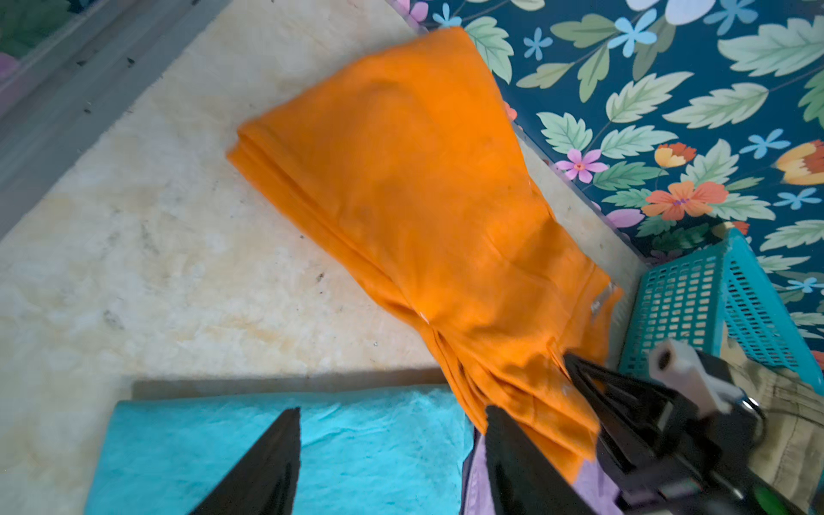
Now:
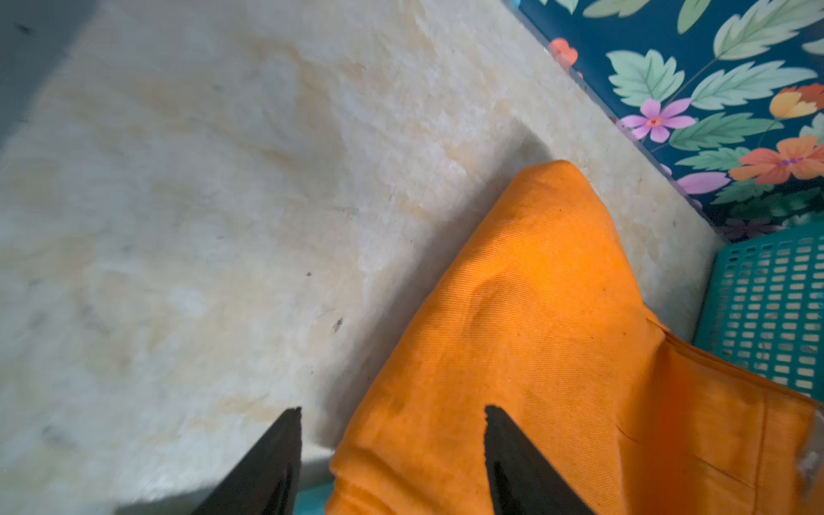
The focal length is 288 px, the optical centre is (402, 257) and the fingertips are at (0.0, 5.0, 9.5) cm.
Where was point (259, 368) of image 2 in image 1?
[258, 298]
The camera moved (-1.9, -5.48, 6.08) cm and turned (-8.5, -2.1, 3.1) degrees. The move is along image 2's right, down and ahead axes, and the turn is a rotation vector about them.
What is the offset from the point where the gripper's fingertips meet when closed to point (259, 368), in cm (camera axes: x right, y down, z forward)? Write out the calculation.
Match in image 1: (258, 298)
Lens distortion: small
With the camera's turn undone = (258, 298) rotated by (8.5, 2.1, -3.1) degrees = (274, 262)
Disparity in y = 262 - 368 = -106 px
Pixels from centre = 262 - 257 = 5 px
Depth = (focal length * move down - pixels from centre * move ahead) / disparity = (288 * (-5.48) - 5 * 6.08) / (-106) = (-1578.24 - 30.4) / (-106) = -1608.64 / (-106) = 15.2 cm
Right of the camera ~ -7.6 cm
Down from the camera ~ 5.5 cm
From the fingertips = (right, down, depth) - fingertips = (-7.6, 5.5, 15.2) - (0.0, 5.0, 9.5) = (-7.6, 0.5, 5.7) cm
Between the fingers? no
